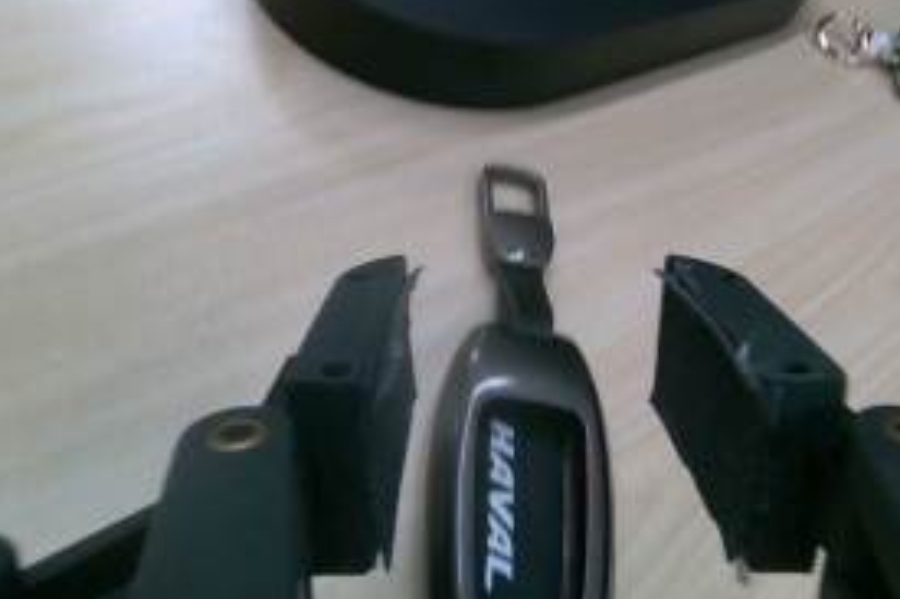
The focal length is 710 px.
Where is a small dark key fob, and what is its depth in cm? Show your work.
Pixel: (518, 459)
Endpoints: (440, 414), (600, 414)
Span in the image = 600 - 440 = 160 px
Physical span ≈ 3.6 cm
Distance = focal length · physical span / span in the image = 710 · 3.6 / 160 = 16.0 cm
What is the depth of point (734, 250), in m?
0.24
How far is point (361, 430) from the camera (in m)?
0.07
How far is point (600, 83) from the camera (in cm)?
26.9
